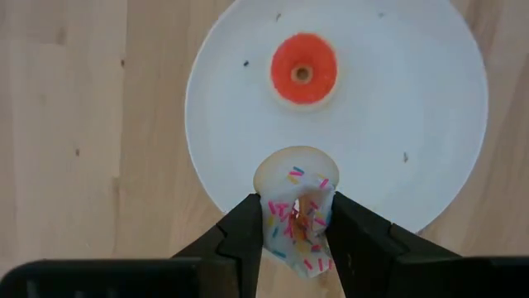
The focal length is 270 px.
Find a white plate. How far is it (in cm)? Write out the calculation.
Position in the image: (413, 124)
Endpoints: (185, 116), (487, 116)
Span in the image = 487 - 185 = 302 px
Physical span ≈ 19.7 cm
Distance = focal length × physical span / span in the image = 270 × 19.7 / 302 = 17.6 cm
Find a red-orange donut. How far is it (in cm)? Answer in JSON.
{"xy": [303, 69], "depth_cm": 17.2}
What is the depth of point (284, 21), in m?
0.182
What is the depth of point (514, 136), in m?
0.194
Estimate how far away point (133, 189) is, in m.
0.224
